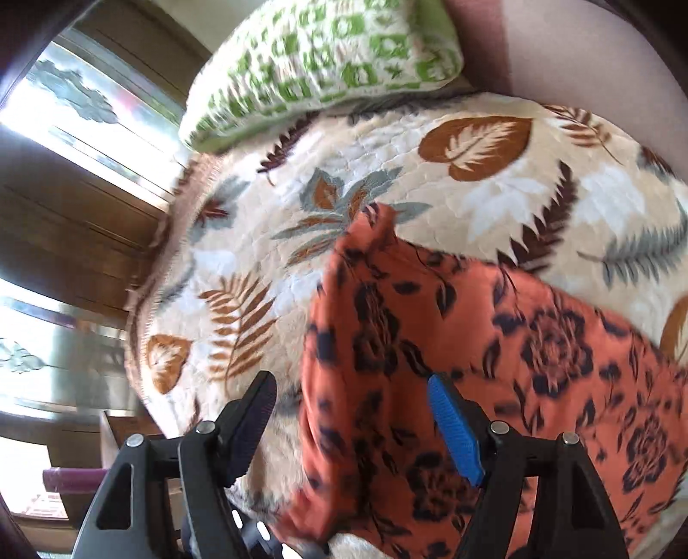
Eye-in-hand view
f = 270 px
The actual distance between the surface at column 284, row 84 and the surface at column 242, row 345 is close to 0.364 m.
From the camera, the surface at column 206, row 227 is more distant than the surface at column 242, row 345 by 0.098 m.
Seen from the camera, the surface at column 195, row 219 lies at a depth of 0.402 m.
Looking through the camera, the surface at column 502, row 435 is about 0.064 m away.
The camera depth at the surface at column 179, row 165 is 0.716 m.
